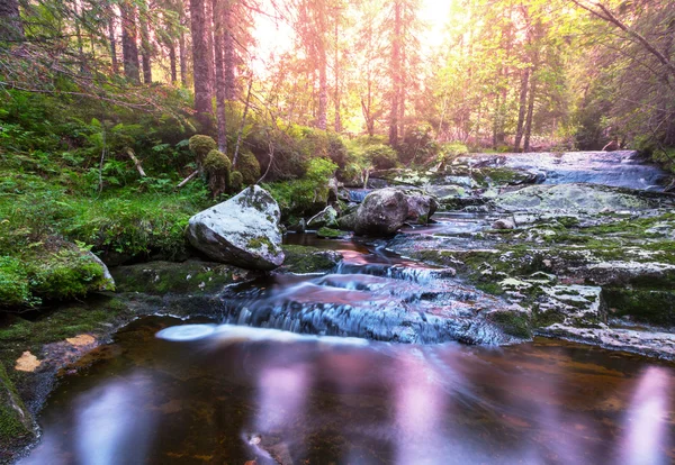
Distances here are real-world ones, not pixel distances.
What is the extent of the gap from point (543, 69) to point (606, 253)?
54.5 ft

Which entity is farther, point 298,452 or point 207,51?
point 207,51

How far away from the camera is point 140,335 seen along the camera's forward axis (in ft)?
12.8

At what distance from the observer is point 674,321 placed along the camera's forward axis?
3.80 m

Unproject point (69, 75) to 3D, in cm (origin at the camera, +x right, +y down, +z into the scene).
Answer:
(-391, -228, 464)

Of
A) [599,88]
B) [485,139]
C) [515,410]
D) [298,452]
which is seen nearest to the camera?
[298,452]

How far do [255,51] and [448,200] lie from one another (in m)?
8.36

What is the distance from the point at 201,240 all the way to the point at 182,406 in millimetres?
3189

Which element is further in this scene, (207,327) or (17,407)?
(207,327)

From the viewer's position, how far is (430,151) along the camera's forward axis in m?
19.8

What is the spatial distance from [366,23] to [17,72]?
1798 centimetres

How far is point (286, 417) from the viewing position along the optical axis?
8.63 feet

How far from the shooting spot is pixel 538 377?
316 centimetres

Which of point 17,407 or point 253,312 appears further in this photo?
point 253,312

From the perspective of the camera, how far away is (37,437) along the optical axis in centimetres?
227

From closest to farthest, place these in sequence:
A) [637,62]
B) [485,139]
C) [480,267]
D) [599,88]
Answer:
[480,267] → [637,62] → [599,88] → [485,139]

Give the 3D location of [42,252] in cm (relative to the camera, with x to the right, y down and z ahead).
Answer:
(-359, 24, 388)

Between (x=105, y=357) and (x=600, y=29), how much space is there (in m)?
10.9

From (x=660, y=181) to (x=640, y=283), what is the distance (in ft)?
38.6

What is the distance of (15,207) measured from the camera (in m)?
4.19

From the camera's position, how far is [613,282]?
171 inches

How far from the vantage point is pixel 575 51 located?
811cm

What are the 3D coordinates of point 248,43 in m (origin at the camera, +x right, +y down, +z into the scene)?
(-2.73, -5.78, 9.73)
